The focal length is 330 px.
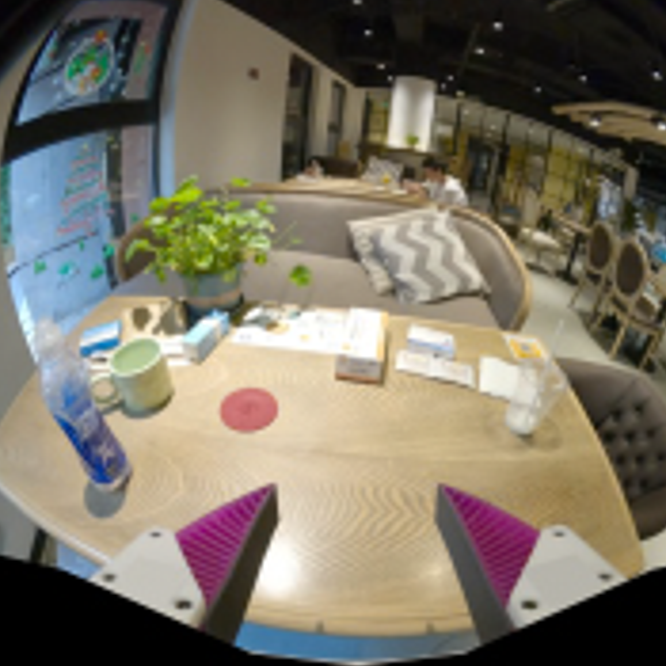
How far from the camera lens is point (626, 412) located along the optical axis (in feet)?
2.216

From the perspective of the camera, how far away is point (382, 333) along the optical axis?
587 millimetres

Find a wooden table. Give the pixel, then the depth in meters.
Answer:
[352, 473], 0.398 meters

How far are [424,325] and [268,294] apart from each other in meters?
0.721

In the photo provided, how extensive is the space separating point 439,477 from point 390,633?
22.1 cm

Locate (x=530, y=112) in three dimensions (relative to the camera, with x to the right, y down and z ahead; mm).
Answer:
(3487, -4256, 4223)

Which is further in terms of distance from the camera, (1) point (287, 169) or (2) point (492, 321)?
(1) point (287, 169)

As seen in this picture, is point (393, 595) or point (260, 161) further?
point (260, 161)

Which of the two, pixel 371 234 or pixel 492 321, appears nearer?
pixel 492 321

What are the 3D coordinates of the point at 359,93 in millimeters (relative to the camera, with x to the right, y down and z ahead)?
(383, -4590, 5046)

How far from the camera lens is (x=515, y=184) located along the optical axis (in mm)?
5193

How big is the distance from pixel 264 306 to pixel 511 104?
21.056 ft

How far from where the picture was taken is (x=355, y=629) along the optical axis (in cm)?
22.6

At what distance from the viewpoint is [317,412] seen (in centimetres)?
48.6

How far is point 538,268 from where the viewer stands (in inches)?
142.71

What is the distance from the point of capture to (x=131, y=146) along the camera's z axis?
4.432 ft

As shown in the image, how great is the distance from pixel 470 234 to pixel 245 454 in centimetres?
141.2

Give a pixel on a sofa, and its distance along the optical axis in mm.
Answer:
(496, 260), 1302 mm

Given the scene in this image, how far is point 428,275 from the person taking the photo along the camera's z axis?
1.294m
